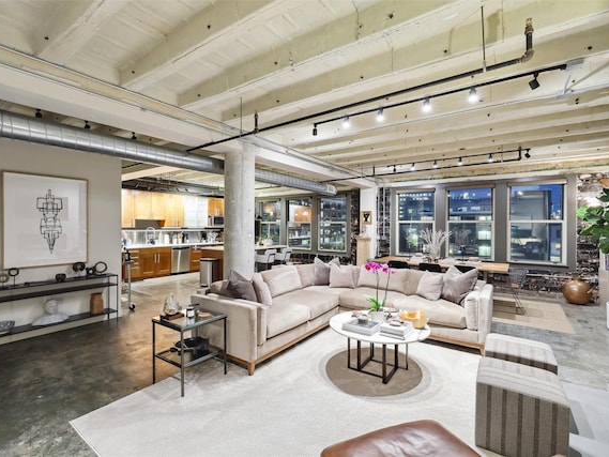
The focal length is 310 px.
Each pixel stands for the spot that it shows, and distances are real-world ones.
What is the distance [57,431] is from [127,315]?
305 centimetres

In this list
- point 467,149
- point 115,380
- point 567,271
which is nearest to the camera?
point 115,380

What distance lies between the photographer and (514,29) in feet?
7.30

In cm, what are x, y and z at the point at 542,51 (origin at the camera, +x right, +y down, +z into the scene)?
(199, -148, 262)

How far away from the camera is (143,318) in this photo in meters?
4.78

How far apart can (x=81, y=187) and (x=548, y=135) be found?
22.1ft

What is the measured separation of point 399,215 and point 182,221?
21.4 ft

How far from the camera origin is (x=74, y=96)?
280 cm

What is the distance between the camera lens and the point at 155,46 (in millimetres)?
2549

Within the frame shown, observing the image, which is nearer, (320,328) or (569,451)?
(569,451)

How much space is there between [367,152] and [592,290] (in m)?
5.20

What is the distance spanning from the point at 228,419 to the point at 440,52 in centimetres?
327

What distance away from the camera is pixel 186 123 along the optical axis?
12.5 feet

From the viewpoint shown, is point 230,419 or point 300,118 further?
point 300,118

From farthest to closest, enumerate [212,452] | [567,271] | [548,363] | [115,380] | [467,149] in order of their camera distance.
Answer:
[567,271]
[467,149]
[115,380]
[548,363]
[212,452]

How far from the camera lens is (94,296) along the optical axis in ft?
14.6

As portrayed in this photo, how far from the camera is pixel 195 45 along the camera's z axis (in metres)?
2.26

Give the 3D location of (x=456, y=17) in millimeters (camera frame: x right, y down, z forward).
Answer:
(1112, -1548, 2281)

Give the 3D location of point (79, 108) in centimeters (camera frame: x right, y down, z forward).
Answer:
(-215, -115, 288)

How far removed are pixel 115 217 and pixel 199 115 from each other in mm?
2308

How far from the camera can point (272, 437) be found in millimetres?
2101

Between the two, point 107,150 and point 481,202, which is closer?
point 107,150

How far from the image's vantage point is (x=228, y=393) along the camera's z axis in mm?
2632
